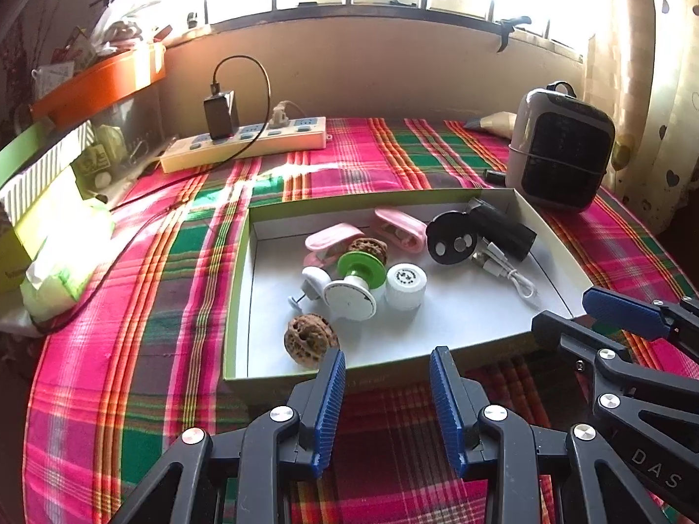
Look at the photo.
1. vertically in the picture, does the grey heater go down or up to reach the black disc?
Down
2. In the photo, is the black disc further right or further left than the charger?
Right
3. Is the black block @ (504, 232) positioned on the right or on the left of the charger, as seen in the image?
Right
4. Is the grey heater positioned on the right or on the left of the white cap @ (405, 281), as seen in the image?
Right
